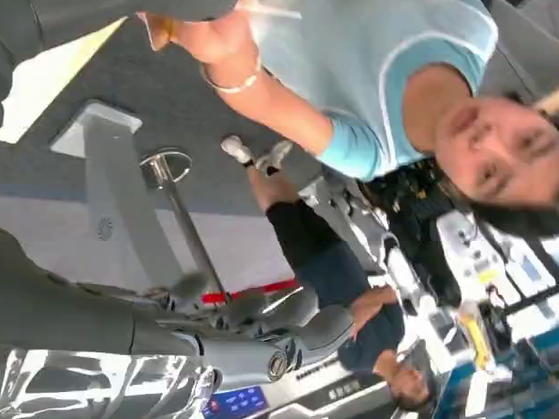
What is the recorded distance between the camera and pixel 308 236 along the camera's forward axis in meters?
2.186

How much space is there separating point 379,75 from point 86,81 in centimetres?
118.0

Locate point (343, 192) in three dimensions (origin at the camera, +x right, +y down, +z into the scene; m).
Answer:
(0.293, -0.077, 1.829)

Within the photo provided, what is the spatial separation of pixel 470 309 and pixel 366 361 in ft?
2.084

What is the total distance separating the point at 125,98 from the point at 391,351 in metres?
1.732

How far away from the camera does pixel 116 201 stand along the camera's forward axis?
1.411 meters

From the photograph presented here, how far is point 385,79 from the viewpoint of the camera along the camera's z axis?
672mm

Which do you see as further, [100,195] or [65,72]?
[100,195]

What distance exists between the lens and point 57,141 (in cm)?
153.1

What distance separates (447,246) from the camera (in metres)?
1.645

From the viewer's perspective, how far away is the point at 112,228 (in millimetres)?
1409

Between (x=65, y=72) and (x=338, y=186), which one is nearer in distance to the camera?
(x=65, y=72)

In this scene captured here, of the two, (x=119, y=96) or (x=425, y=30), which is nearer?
(x=425, y=30)

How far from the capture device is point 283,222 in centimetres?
224.5

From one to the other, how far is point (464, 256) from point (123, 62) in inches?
60.92

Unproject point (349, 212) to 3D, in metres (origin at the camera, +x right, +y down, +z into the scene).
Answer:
(0.317, 0.015, 1.799)

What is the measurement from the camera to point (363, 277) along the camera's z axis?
215.0 cm

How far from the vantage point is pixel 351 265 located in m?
2.146

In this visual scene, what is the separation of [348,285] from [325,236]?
0.302 metres

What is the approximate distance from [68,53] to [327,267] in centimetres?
177.8

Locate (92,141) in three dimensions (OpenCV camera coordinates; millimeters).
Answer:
(-740, -269, 1497)
